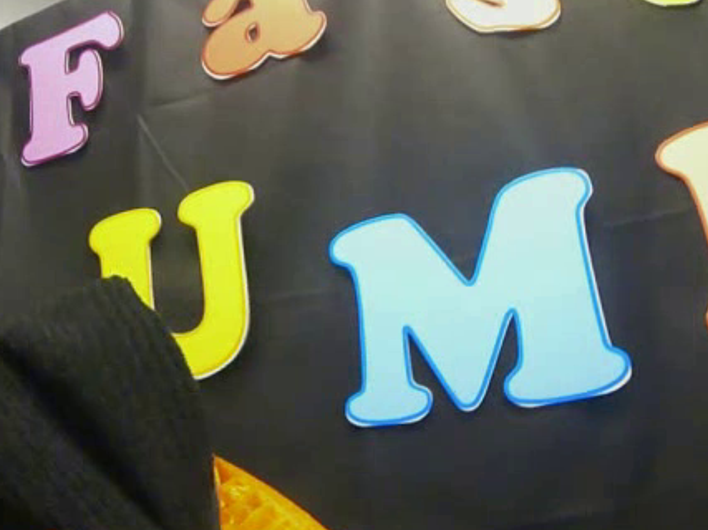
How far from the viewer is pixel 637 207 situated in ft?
1.822

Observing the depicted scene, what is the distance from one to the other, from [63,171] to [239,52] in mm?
392

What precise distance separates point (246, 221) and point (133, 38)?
0.465m

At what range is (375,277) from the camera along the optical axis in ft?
2.061

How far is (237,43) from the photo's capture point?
0.762m

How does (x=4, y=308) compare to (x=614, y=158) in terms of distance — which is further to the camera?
(x=4, y=308)

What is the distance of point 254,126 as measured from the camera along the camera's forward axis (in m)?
0.730

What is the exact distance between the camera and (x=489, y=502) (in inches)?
20.78

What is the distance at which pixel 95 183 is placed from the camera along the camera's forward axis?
793mm

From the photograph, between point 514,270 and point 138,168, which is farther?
point 138,168

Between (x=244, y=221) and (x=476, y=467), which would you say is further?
(x=244, y=221)

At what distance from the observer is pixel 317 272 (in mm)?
654

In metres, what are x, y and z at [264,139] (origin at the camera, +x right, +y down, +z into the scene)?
(-0.121, -0.200, 0.721)

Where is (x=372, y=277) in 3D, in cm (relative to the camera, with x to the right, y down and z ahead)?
(2.2, 1.7, 63.0)

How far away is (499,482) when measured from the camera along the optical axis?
20.97 inches

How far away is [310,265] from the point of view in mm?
660

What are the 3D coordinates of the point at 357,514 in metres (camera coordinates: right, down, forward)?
(0.024, 0.328, 0.562)

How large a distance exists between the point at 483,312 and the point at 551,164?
21.1 centimetres

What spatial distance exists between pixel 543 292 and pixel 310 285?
0.918 ft

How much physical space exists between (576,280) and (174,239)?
538 mm

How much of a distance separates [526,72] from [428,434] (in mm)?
516
